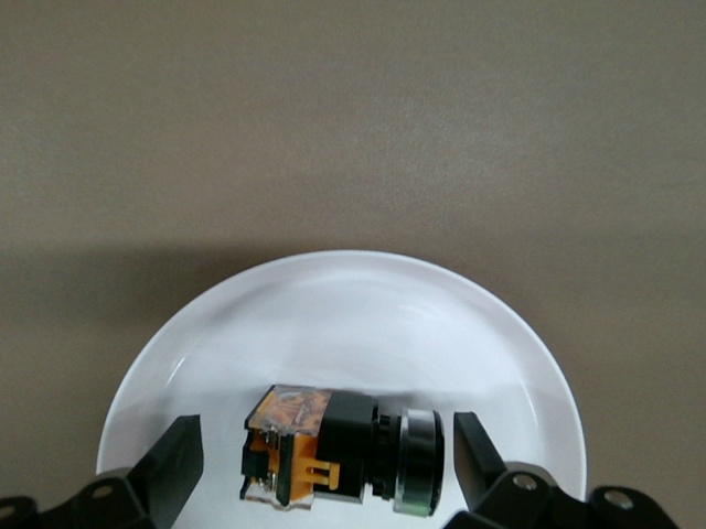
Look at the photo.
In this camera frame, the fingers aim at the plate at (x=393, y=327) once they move up.
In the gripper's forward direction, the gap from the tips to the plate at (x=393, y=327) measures 0.6 centimetres.
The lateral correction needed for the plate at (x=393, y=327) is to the right.
